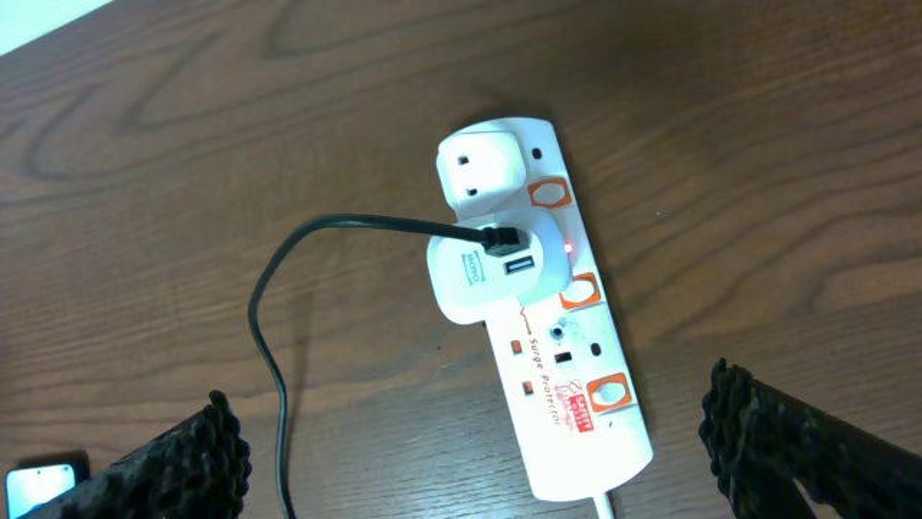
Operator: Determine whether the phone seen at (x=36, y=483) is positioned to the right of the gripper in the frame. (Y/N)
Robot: N
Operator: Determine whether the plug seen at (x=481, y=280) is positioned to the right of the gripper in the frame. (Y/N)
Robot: Y
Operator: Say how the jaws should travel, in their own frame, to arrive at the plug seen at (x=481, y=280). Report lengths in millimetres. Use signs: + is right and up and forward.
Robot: (12, -34, 132)
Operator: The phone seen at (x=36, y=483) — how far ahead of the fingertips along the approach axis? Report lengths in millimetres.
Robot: 176
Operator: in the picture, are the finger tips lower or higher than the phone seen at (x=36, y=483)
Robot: higher
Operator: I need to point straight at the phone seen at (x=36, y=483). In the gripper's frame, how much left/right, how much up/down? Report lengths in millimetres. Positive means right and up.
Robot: (-321, -232)
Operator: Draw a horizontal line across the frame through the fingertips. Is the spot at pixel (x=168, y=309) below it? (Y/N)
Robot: N
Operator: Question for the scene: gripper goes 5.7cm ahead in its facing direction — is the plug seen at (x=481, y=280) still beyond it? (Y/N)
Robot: Y
